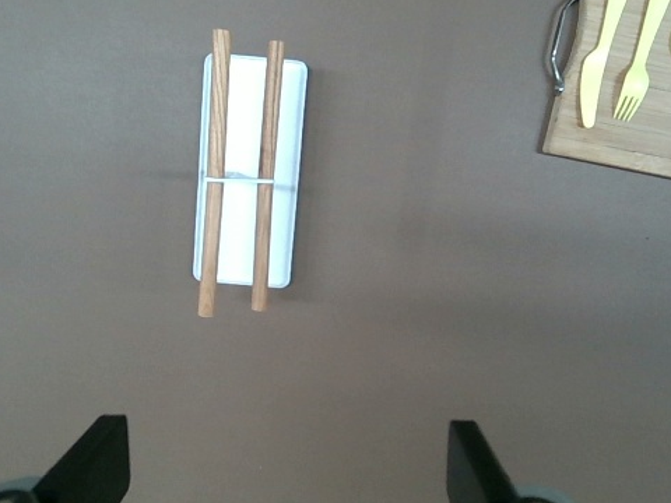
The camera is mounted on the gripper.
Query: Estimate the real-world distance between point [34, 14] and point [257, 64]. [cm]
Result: 23 centimetres
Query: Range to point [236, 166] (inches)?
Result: 21 inches
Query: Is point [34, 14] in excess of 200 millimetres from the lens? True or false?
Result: True
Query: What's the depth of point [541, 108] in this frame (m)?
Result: 0.58 metres
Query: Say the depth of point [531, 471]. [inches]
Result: 26 inches
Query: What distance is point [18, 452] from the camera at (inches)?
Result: 24 inches
